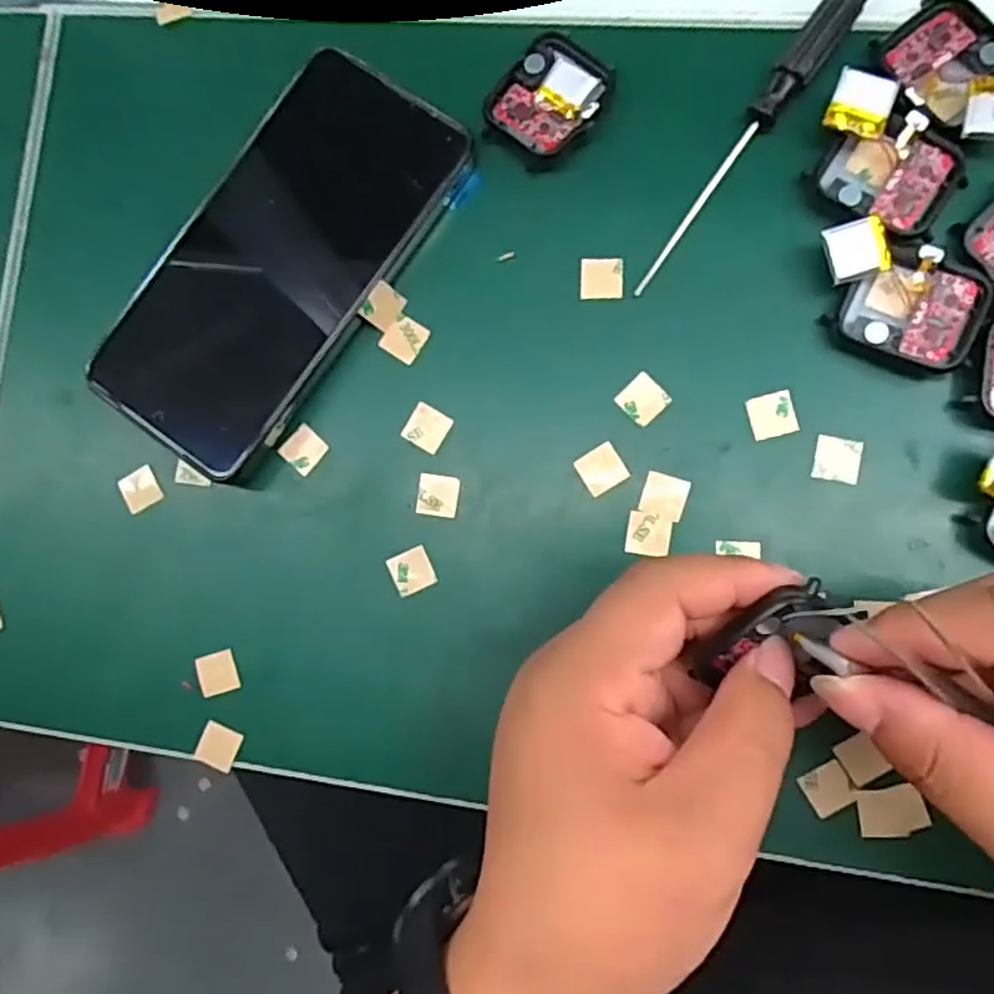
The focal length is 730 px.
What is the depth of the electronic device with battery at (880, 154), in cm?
25.3
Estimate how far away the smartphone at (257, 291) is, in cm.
27.7
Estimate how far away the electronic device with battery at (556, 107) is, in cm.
27.6
